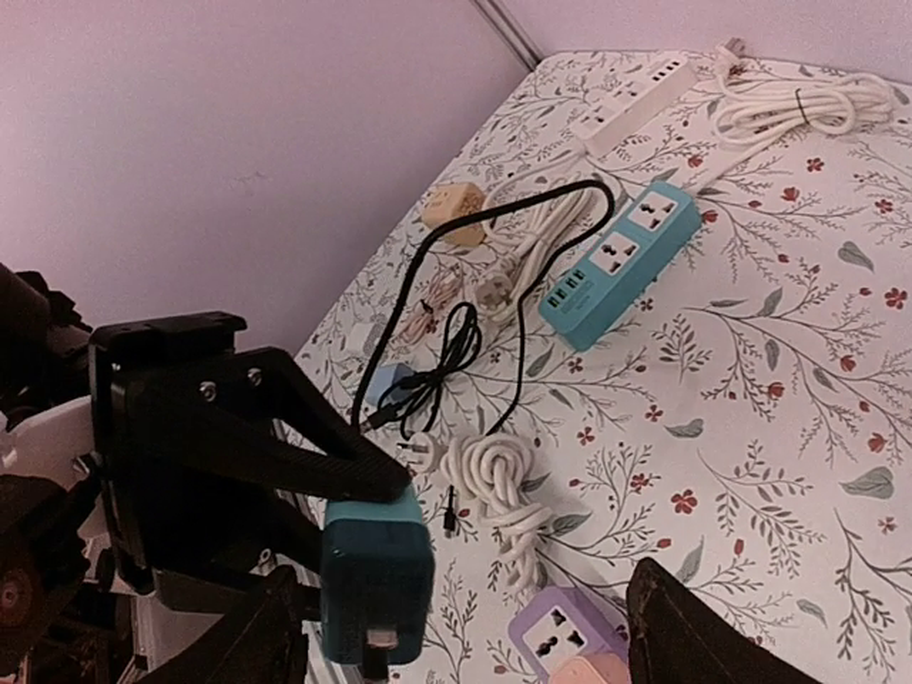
Which thirds line would the teal charger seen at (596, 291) have to cross the centre of the frame to reach: right or left?
[1] left [2] right

1

To make more packing room between the gripper and the purple power strip, which direction should the purple power strip be pushed, as seen from the camera, left or right?
[1] right [2] left

1

Suppose two grippers wait at opposite side edges of the image. Which one, right or left, has the longer reach to the teal charger?
[1] right [2] left

2

